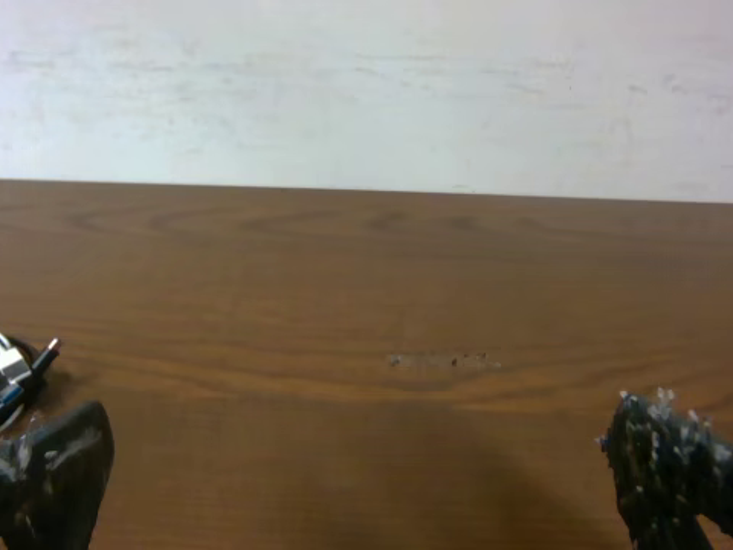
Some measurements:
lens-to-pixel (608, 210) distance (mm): 566
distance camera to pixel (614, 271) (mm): 457
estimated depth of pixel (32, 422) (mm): 297
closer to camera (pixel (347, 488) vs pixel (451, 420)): pixel (347, 488)
